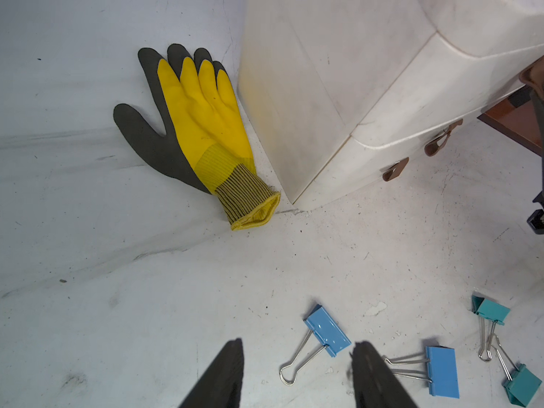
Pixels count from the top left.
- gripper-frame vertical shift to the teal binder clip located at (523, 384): down by 26 cm
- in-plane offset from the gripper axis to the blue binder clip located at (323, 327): right by 2 cm, then down by 14 cm
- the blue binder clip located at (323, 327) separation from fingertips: 20 cm
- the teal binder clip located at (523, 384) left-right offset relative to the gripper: right by 31 cm
